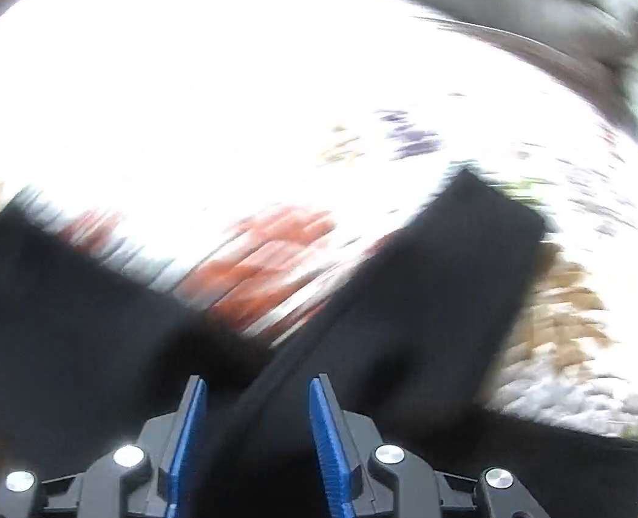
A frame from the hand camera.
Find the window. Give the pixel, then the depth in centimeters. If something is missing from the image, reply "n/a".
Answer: n/a
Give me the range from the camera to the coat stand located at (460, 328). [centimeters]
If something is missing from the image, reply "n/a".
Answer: n/a
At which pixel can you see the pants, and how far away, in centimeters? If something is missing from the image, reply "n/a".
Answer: (410, 325), 25.9 centimetres
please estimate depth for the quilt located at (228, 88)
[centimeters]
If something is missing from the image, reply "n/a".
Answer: 40.4
